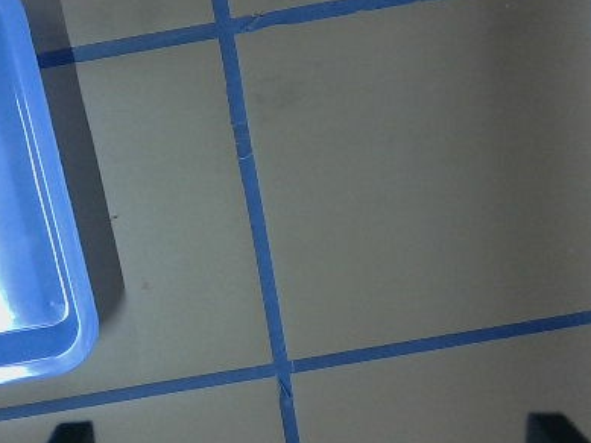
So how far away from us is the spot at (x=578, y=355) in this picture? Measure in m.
The depth is 0.521 m.
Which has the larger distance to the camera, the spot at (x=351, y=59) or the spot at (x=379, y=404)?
Looks like the spot at (x=379, y=404).
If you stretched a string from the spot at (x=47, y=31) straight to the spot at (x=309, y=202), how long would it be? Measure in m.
It comes to 0.201 m.
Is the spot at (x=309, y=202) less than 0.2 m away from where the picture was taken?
No.
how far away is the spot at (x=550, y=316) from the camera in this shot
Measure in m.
I'd estimate 0.511 m.
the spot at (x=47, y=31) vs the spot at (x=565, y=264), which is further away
That would be the spot at (x=565, y=264).
